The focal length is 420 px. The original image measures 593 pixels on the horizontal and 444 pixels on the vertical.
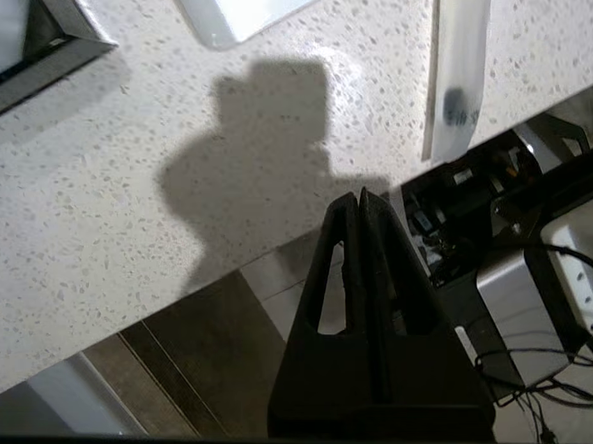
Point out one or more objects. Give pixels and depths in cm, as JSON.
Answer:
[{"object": "sachet", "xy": [457, 76], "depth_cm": 26.5}]

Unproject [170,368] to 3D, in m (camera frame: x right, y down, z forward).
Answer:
(-0.212, 0.250, 0.715)

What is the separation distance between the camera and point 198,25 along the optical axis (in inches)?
10.20

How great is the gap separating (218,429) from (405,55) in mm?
707

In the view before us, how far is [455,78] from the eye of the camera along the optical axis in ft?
0.870

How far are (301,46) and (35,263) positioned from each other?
0.771 feet

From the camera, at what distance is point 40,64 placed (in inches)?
8.61

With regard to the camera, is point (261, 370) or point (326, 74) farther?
point (261, 370)

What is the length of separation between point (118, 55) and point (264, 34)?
0.298 ft

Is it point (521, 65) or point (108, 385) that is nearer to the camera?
point (521, 65)

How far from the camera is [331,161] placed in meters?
0.281

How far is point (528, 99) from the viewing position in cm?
26.9

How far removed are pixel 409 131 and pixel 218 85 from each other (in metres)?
0.128

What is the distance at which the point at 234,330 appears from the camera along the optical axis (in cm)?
106.7

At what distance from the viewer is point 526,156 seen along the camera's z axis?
41.69 inches

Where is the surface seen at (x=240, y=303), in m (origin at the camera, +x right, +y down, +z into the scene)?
(-0.159, 0.237, 1.215)

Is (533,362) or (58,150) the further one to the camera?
(533,362)

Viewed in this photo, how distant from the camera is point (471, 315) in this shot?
390mm
